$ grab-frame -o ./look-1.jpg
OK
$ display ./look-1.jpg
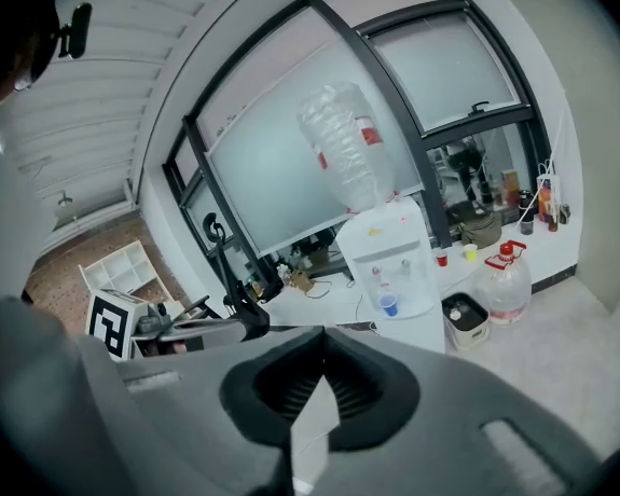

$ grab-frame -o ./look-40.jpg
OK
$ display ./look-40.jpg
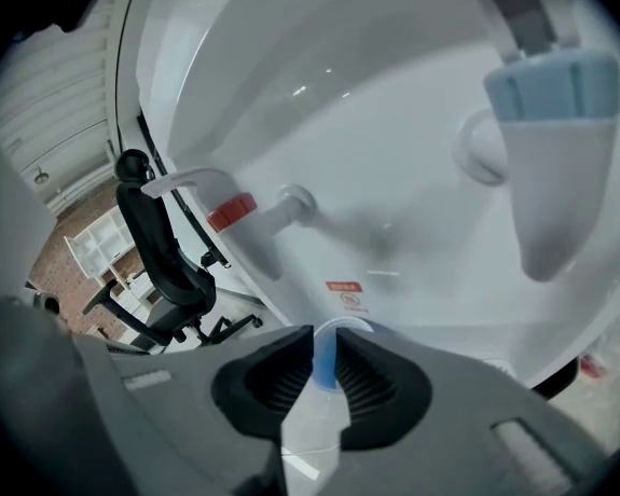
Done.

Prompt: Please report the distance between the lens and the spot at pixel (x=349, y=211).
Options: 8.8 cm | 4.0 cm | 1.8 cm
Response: 8.8 cm

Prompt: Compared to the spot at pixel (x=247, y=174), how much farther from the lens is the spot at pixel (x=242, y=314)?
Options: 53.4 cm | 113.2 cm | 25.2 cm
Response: 113.2 cm

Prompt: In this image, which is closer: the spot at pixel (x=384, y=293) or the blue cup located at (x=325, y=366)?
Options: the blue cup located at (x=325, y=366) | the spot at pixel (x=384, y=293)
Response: the spot at pixel (x=384, y=293)

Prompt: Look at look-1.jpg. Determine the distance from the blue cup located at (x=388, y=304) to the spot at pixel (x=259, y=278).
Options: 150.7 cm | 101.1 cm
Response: 150.7 cm

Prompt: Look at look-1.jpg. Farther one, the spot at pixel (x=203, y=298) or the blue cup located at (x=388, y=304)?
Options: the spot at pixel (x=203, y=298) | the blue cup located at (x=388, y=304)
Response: the spot at pixel (x=203, y=298)

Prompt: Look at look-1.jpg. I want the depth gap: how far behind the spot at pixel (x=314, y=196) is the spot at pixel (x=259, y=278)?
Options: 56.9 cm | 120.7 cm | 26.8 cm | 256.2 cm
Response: 56.9 cm

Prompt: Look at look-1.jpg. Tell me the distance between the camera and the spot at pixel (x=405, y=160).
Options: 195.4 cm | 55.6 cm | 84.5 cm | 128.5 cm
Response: 84.5 cm

